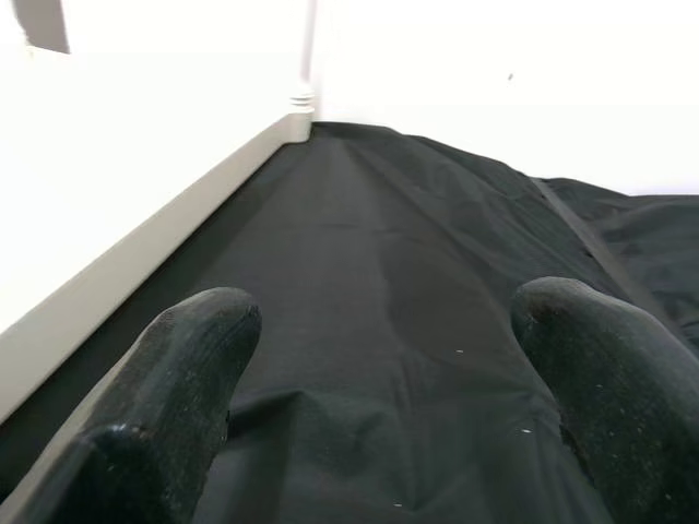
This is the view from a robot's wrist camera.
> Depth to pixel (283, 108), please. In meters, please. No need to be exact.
0.49 meters
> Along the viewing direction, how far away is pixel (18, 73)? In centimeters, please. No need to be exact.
46 centimeters
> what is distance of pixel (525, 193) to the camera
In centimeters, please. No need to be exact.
48 centimeters
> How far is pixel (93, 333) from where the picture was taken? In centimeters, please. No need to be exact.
21 centimeters
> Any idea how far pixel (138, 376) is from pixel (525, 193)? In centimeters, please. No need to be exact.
48 centimeters
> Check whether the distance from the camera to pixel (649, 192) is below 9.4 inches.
no
